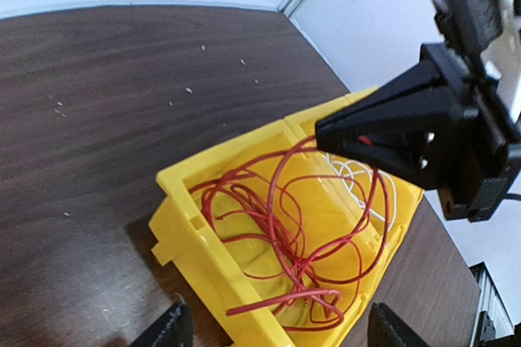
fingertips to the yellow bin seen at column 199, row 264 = 9.7 centimetres
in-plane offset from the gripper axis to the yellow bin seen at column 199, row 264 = 5.0 centimetres to the left / 4.3 centimetres down
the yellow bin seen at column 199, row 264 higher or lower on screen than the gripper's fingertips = higher
